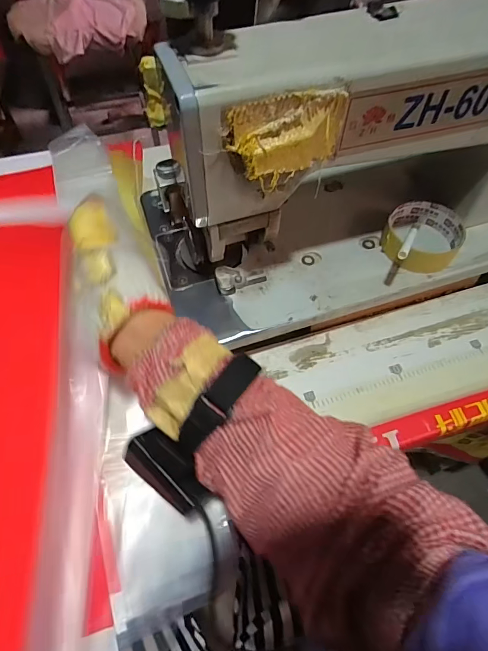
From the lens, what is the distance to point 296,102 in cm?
27.1

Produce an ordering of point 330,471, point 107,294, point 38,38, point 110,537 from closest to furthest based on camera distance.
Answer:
point 330,471, point 107,294, point 110,537, point 38,38

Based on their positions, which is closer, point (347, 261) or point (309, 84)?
point (309, 84)

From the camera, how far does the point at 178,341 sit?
0.925 feet

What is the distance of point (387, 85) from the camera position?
28.6 cm

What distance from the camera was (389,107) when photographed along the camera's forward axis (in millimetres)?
302

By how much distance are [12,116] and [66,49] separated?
2.018ft

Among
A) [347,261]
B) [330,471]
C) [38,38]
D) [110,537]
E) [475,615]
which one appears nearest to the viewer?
[475,615]

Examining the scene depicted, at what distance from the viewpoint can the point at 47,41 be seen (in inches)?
49.85

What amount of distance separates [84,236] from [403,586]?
28.9 centimetres

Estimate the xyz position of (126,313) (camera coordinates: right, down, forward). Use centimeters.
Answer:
(-8.4, -0.8, 28.3)

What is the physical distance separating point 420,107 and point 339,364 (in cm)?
24.5

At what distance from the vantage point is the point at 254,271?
1.398 feet

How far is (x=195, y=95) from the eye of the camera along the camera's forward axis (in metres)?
0.252

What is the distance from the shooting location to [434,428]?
39.3 cm

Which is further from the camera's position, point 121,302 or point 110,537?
point 110,537

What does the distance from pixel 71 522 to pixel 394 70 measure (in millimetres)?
415

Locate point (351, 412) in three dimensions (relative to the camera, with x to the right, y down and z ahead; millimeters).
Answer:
(108, 88, 402)

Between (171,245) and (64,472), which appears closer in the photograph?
(64,472)

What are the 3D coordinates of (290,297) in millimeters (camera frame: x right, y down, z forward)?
(48, -29, 412)

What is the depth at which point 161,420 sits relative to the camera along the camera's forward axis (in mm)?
285

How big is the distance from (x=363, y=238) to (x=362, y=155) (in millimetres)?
138

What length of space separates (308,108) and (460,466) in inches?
40.74
